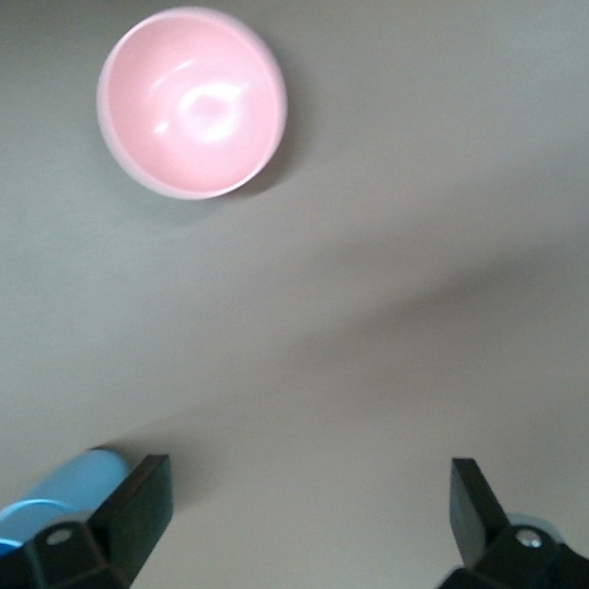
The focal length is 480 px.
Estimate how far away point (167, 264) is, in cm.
43.2
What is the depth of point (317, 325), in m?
0.45
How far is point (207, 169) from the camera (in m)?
0.41
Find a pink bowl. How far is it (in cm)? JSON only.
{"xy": [192, 91], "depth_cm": 39.8}
